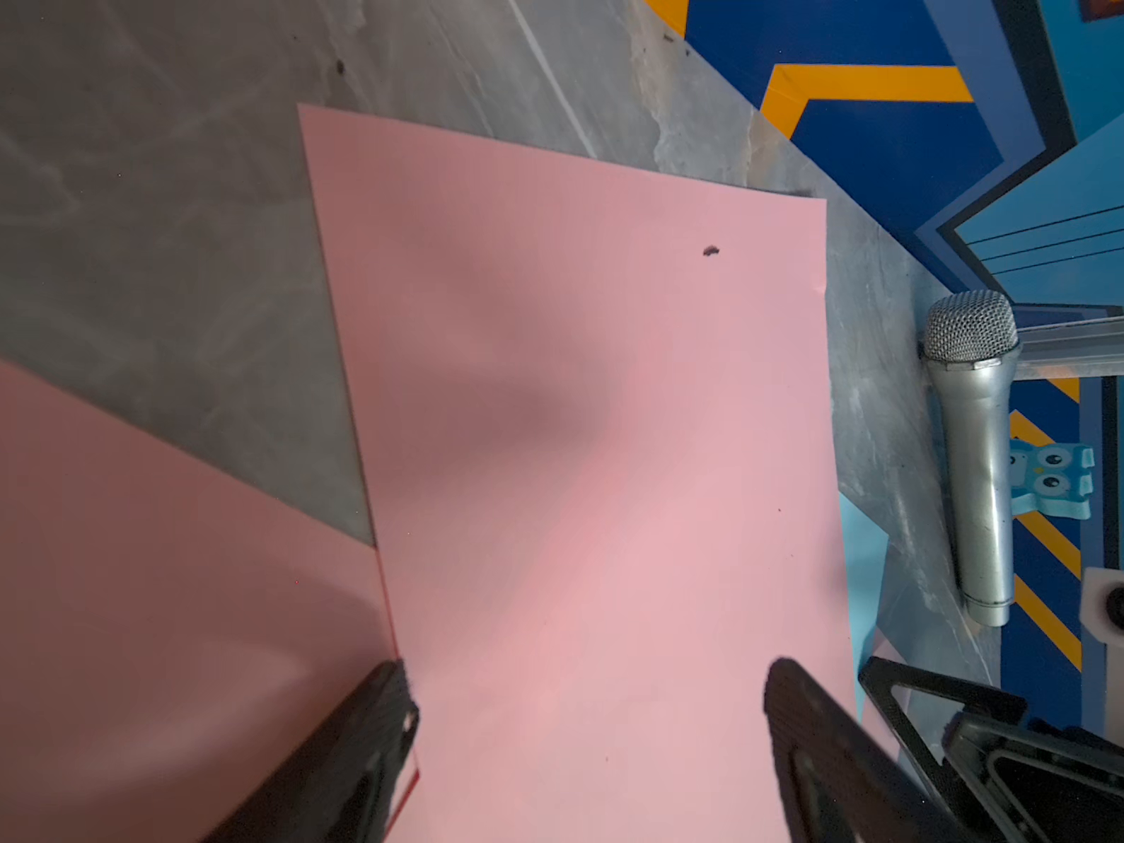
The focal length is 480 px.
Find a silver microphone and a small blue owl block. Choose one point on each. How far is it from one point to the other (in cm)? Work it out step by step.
Silver microphone: at (970, 346), depth ~ 28.1 cm
Small blue owl block: at (1051, 479), depth ~ 33.0 cm
Gap across the image ~ 12.4 cm
Depth gap = 33.0 - 28.1 = 4.9 cm
Distance = sqrt(gap across the image**2 + depth gap**2) = sqrt(12.4**2 + 4.9**2) = 13.3 cm
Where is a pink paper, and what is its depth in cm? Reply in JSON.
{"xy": [155, 623], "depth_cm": 7.7}
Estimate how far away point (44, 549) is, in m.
0.069
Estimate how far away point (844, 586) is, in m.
0.239
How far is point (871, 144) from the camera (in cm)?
23.9
